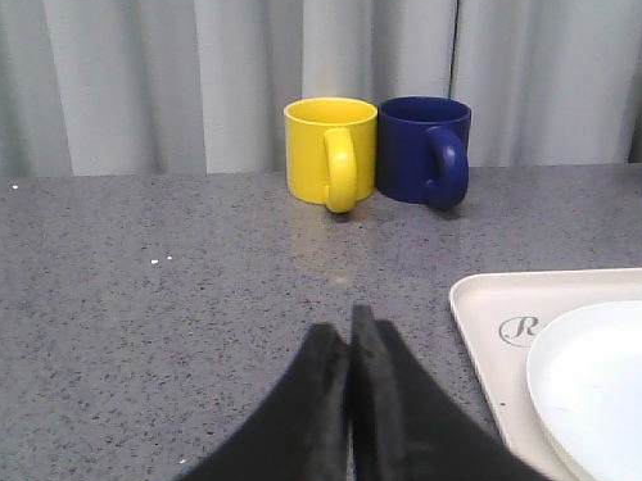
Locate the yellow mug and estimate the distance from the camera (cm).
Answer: (x=330, y=151), 54.8 cm
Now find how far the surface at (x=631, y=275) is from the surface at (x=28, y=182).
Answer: 57.1 cm
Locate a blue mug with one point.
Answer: (x=424, y=149)
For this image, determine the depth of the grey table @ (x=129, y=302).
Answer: 46.1 cm
